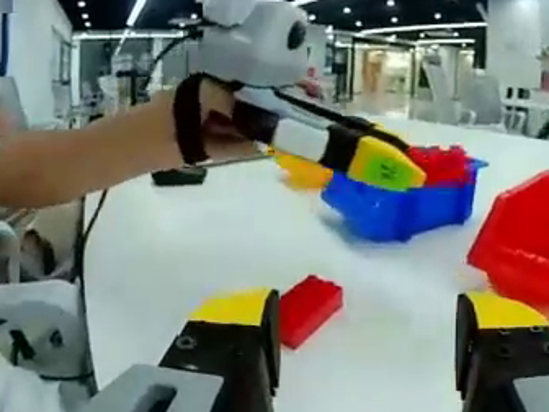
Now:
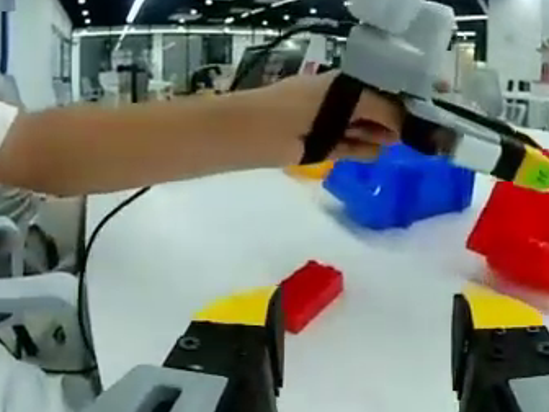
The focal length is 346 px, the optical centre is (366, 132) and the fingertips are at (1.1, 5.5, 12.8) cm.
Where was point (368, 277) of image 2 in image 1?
[368, 291]
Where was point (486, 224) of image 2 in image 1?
[486, 239]
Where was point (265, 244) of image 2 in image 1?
[263, 255]
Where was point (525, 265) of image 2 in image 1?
[525, 281]
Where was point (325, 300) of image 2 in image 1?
[325, 315]
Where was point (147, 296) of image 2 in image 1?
[144, 305]
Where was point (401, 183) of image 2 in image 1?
[401, 196]
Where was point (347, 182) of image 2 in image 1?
[346, 193]
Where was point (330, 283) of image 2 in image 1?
[330, 298]
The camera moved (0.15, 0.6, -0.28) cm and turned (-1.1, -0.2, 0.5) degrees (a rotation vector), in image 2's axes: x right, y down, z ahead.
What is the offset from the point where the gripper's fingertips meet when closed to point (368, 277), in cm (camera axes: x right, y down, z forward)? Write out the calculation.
In image 1: (368, 291)
Lens distortion: too large to triangulate
Depth ≈ 27.9 cm
Right of the camera ≈ 0.2 cm
Down from the camera ≈ 12.5 cm
Offset = (right, down, depth) - fingertips = (0.2, 12.5, 27.9) - (1.1, 5.5, 12.8) = (-0.9, 7.0, 15.1) cm
If I closed now, would that point be between the fingertips? no
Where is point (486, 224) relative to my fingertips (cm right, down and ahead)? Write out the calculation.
In image 1: (486, 239)
Lens distortion: too large to triangulate
Depth ≈ 27.7 cm
Right of the camera ≈ 10.3 cm
Down from the camera ≈ 8.0 cm
Offset = (right, down, depth) - fingertips = (10.3, 8.0, 27.7) - (1.1, 5.5, 12.8) = (9.2, 2.5, 14.9) cm
If I closed now, would that point be between the fingertips? no
